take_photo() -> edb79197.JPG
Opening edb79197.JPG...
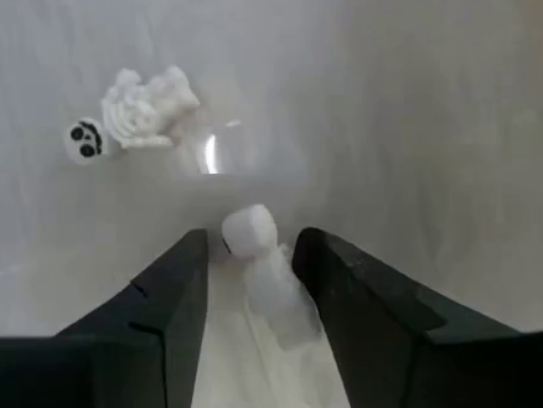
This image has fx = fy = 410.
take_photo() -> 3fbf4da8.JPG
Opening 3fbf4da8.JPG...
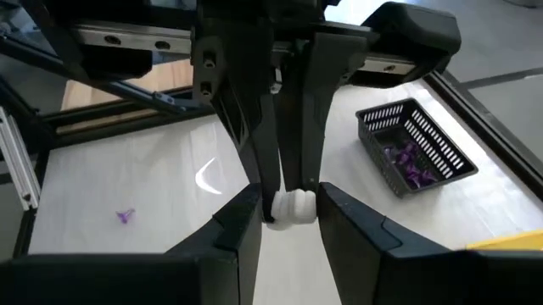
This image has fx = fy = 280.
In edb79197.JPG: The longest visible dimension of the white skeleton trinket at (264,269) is 0.036 m.
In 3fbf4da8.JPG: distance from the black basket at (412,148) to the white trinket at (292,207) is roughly 0.422 m
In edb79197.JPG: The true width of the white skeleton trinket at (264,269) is 0.012 m.
